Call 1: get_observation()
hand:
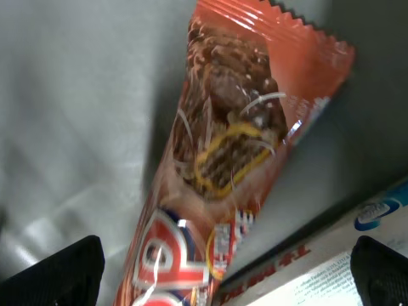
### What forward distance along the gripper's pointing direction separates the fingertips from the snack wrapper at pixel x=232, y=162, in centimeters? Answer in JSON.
{"answer_cm": 0.9}

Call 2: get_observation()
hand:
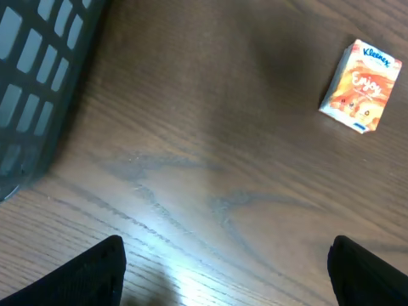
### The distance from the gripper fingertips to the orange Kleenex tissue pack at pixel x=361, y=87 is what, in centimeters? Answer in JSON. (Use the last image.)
{"answer_cm": 21.9}

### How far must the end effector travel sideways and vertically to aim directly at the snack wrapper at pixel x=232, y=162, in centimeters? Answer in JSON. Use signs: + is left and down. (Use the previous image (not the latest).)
{"left_cm": -0.3, "down_cm": -3.0}

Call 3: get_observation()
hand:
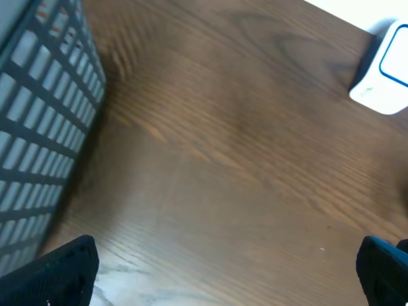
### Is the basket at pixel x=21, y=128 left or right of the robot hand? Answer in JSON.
{"answer": "left"}

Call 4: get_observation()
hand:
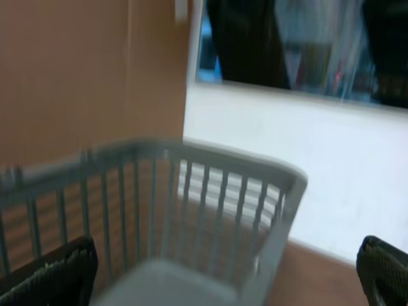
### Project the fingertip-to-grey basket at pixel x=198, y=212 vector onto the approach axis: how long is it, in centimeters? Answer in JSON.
{"answer_cm": 34.0}

